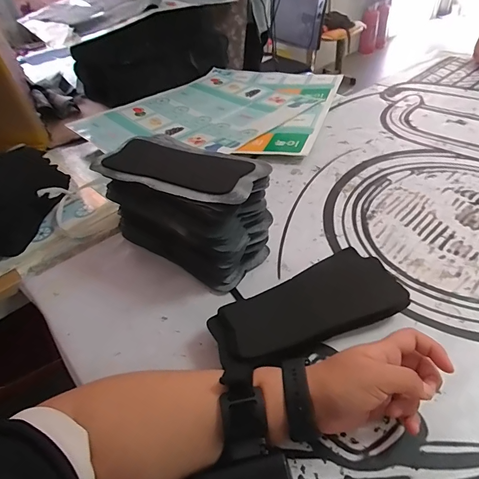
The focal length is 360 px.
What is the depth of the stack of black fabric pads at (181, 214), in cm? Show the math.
Edge pixels: (90, 168), (272, 168)
Real size ≈ 24.9 cm
Apparent size = 272 - 90 = 182 px
Depth = focal length · real size / apparent size = 360 · 24.9 / 182 = 49.3 cm
